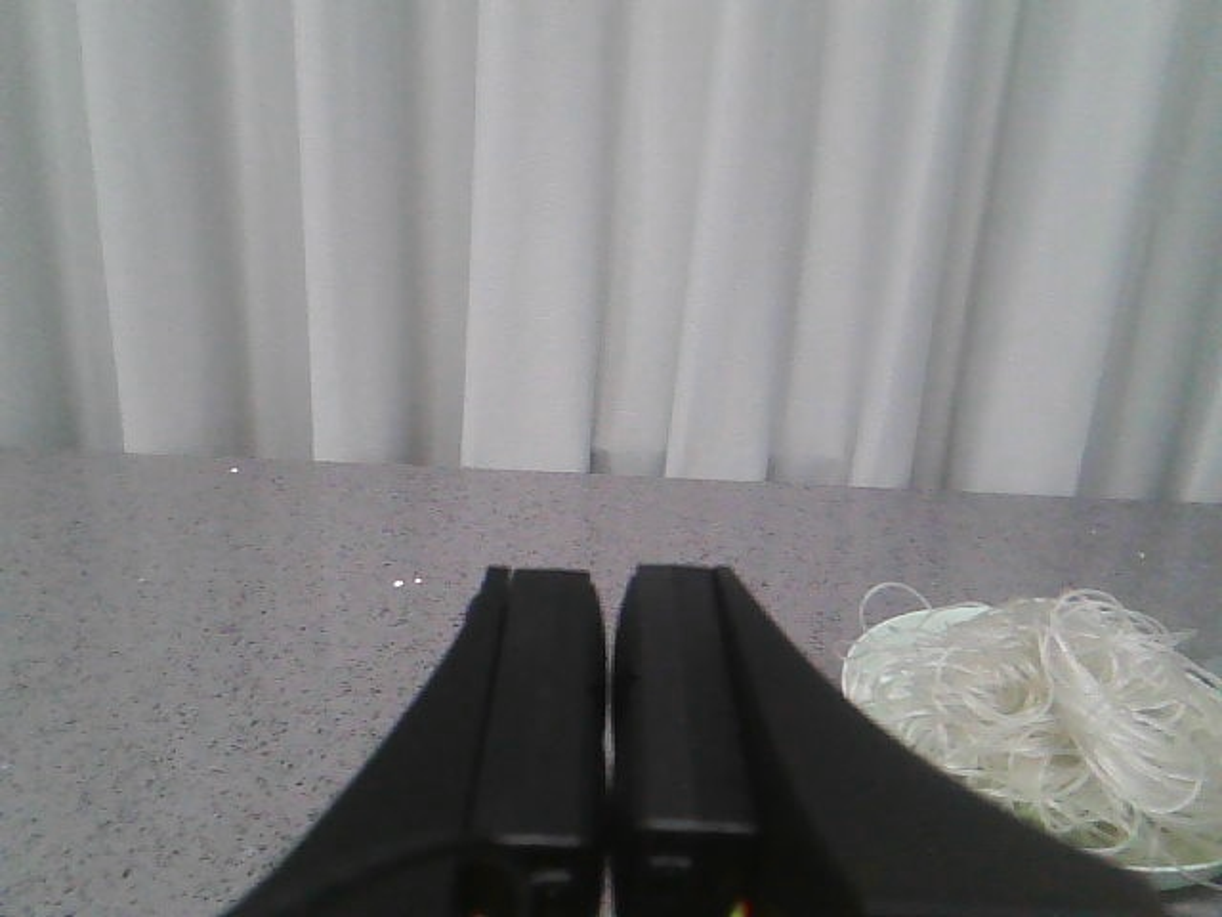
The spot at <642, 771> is nine inches above the table.
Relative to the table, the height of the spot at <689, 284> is six inches.
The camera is eleven inches above the table.
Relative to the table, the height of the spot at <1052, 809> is one inch.
